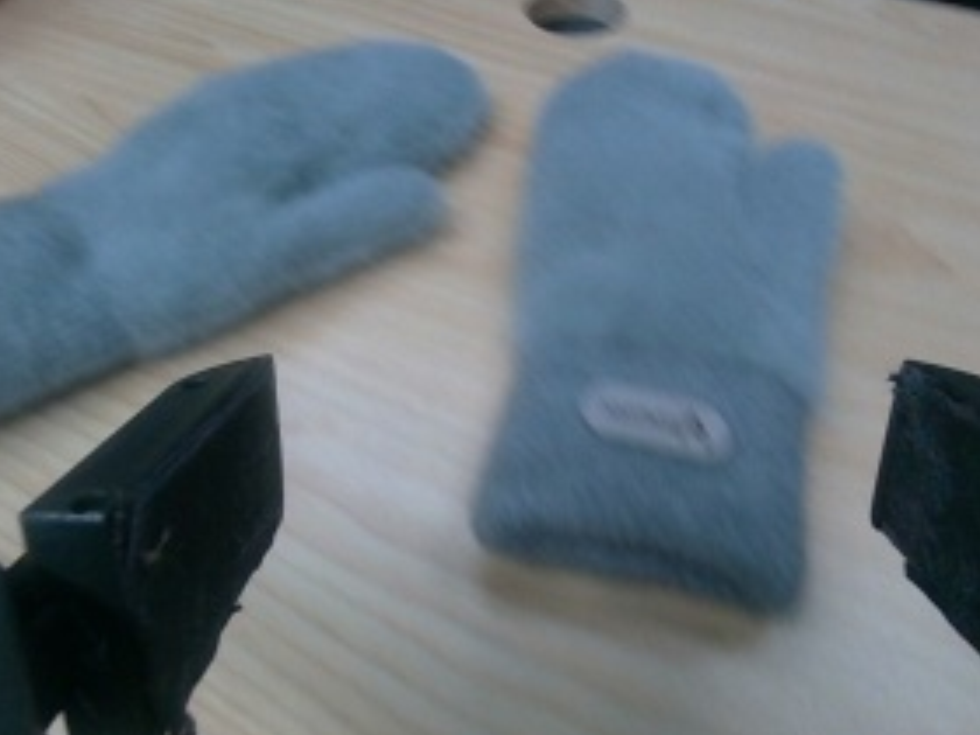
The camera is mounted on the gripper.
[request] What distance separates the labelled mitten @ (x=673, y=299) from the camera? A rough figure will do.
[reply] 22 cm
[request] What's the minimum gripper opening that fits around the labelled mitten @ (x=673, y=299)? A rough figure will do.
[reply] 9 cm
